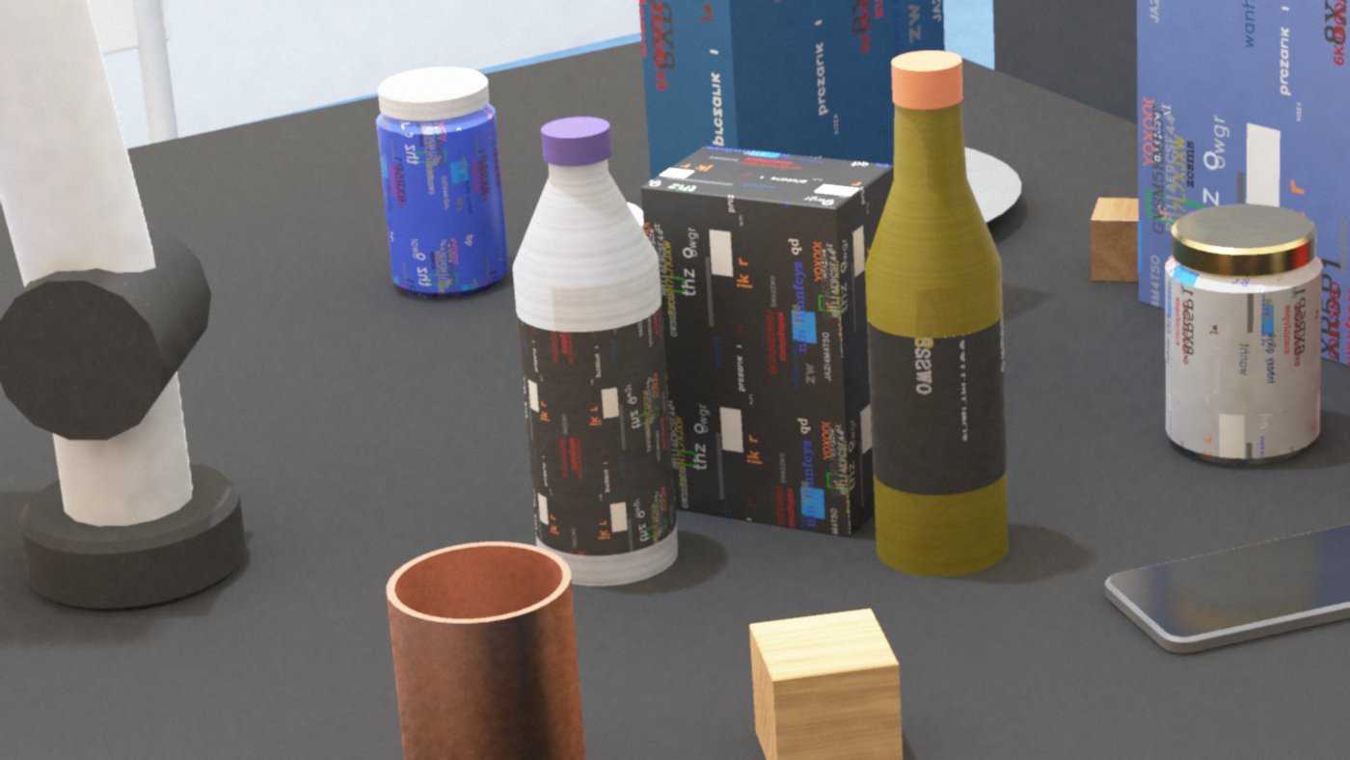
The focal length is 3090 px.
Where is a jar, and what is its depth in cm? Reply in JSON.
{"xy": [442, 182], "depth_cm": 172.8}
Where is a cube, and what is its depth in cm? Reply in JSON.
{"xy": [825, 689], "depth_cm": 120.2}
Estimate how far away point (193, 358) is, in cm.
169.8
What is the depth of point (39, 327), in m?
1.361
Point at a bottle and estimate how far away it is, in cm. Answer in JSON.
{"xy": [594, 369], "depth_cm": 135.9}
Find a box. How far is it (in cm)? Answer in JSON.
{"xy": [769, 334], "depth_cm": 141.0}
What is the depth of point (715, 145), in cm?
153.2
